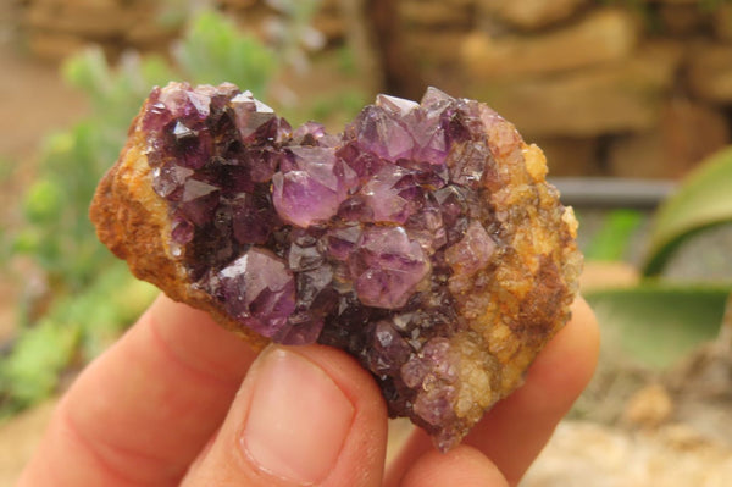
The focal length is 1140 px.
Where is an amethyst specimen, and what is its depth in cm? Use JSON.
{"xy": [362, 237], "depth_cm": 15.4}
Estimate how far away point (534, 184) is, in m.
0.159
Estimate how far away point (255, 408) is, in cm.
15.4
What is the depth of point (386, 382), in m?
0.160
